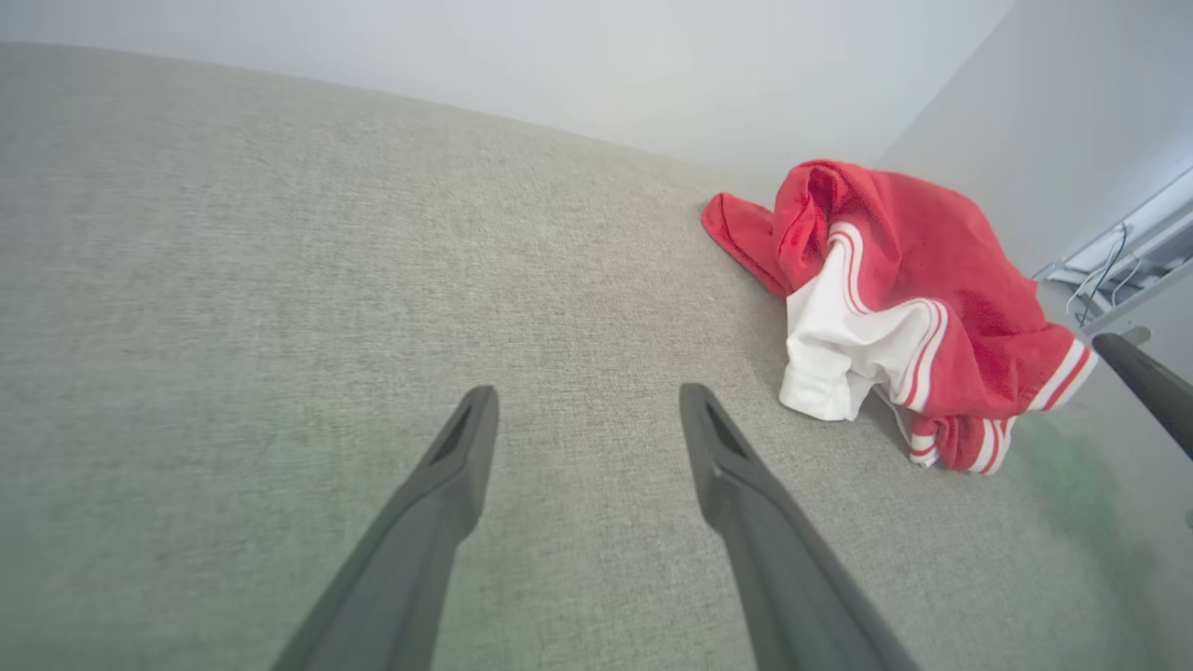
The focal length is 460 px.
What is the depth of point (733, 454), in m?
0.082
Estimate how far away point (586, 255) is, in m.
0.247
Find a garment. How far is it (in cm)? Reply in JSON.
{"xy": [917, 322], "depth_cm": 21.6}
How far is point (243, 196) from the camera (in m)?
0.199
